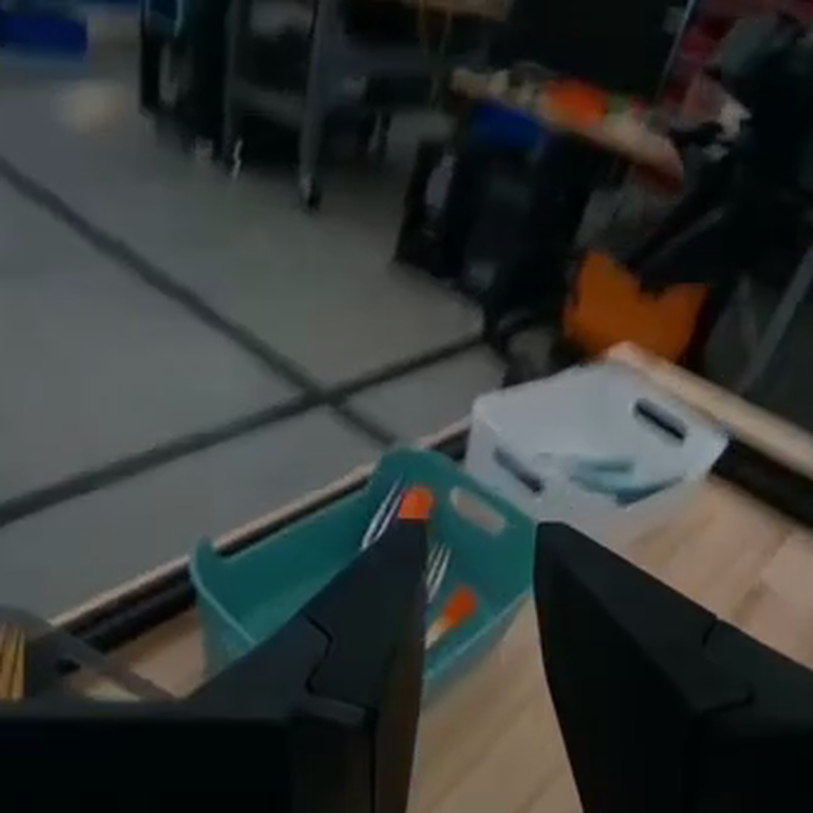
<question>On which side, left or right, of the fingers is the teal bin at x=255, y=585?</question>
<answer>left</answer>
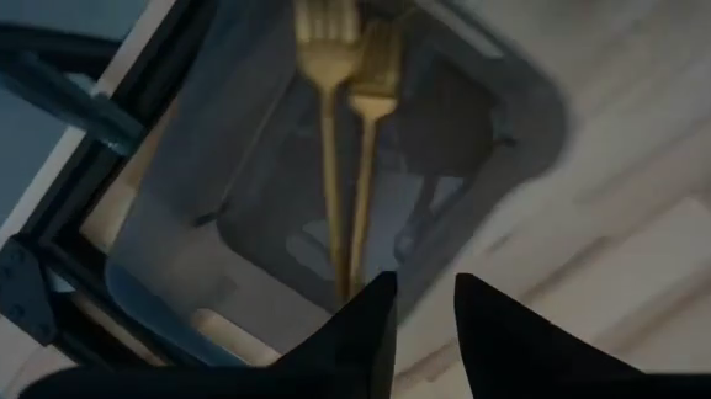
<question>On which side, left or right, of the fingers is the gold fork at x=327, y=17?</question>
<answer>left</answer>
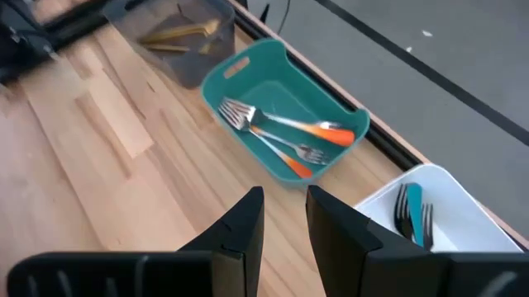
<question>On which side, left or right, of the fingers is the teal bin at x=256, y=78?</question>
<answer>left</answer>
